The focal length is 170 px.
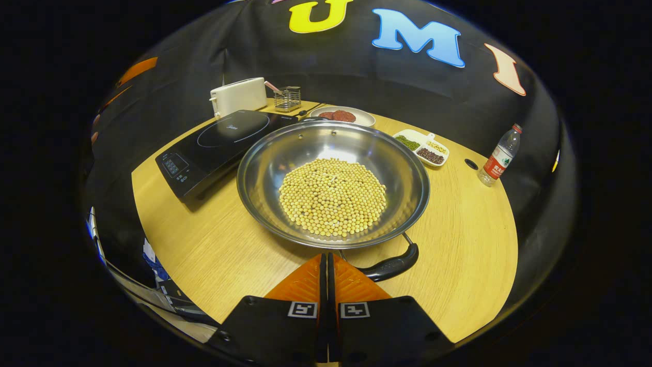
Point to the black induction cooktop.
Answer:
(218, 147)

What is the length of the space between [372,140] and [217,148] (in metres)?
0.31

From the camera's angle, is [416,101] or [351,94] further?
[351,94]

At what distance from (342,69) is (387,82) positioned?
201 millimetres

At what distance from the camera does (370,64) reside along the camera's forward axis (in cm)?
47.9

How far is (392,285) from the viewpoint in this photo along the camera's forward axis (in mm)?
163

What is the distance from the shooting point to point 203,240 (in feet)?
0.60

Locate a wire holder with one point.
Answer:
[288, 98]

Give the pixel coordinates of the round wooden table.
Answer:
(476, 245)

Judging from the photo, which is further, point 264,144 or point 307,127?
point 307,127

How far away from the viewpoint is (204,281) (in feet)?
0.45

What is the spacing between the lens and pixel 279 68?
0.64 meters

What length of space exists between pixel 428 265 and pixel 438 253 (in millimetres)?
34

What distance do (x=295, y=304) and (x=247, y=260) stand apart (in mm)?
150

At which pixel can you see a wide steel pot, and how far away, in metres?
[264, 179], 0.244 metres

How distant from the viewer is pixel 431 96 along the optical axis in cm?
45.1

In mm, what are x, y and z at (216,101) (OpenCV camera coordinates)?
(-394, -338, 427)

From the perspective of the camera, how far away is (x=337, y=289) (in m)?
0.09

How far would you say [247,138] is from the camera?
31.1cm

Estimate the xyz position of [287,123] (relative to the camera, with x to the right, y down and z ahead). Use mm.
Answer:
(-94, -166, 375)

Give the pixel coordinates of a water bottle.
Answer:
(497,157)

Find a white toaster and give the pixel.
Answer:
[238, 95]

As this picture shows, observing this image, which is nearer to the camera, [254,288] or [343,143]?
[254,288]
